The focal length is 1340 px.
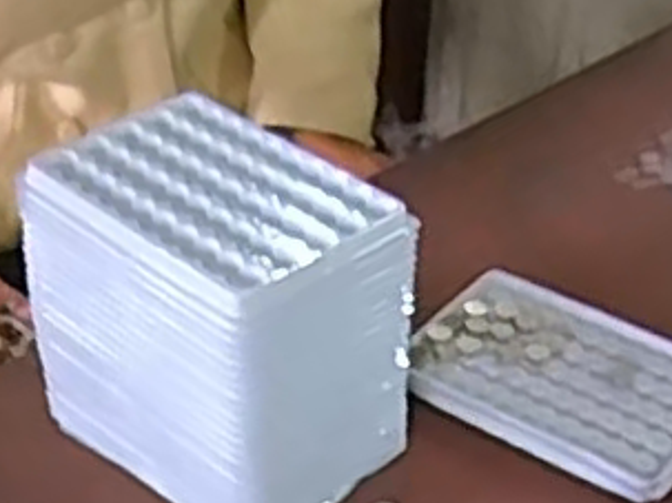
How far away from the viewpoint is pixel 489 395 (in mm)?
588

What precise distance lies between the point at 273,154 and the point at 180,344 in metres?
0.093

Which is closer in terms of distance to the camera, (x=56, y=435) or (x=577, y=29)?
(x=56, y=435)

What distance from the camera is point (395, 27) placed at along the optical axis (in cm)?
150.5

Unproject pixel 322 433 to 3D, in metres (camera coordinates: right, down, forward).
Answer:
(-0.005, 0.069, 0.509)

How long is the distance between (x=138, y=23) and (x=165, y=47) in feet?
0.093

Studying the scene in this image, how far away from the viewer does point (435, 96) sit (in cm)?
151.7

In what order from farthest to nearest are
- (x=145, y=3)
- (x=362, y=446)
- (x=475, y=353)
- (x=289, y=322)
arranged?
(x=145, y=3) → (x=475, y=353) → (x=362, y=446) → (x=289, y=322)

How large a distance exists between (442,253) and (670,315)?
129mm

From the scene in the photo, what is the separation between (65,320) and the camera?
21.00 inches

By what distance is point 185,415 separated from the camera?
493 mm

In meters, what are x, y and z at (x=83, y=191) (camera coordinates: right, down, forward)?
(-0.094, -0.022, 0.497)

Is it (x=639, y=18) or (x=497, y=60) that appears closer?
(x=639, y=18)

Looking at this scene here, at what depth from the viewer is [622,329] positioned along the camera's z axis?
627 mm

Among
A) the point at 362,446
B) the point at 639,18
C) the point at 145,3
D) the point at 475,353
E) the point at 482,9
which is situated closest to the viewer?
the point at 362,446

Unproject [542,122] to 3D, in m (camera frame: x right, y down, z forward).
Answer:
(0.121, -0.076, 0.801)

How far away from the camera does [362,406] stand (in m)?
0.527

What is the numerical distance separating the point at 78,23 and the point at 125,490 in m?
0.439

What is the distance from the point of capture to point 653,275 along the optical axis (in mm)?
687

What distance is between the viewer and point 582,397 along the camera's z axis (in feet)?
1.928

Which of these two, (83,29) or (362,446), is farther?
(83,29)

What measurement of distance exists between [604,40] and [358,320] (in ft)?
2.900

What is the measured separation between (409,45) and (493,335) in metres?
0.932
